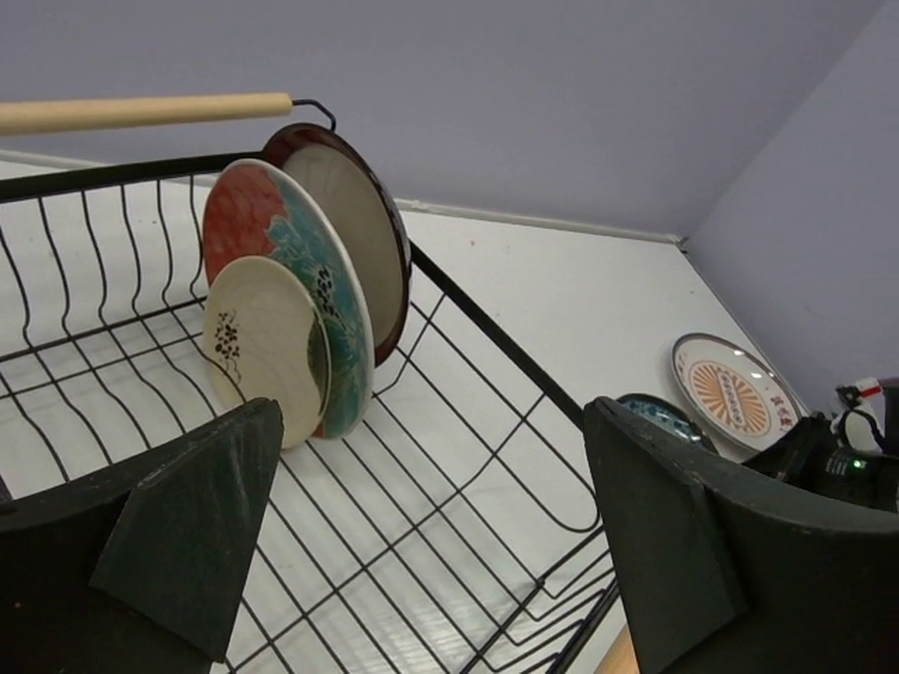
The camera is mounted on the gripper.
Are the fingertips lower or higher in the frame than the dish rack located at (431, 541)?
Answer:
higher
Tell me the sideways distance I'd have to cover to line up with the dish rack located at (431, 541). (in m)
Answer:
left by 0.011 meters
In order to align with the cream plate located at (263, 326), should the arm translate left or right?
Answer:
left
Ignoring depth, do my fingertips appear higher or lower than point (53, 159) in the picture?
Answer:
lower
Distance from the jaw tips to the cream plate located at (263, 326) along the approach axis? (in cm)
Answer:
19.9 centimeters
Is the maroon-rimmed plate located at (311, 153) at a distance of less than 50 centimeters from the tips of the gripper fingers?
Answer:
yes
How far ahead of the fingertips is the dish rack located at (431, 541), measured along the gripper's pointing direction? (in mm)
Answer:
73 millimeters
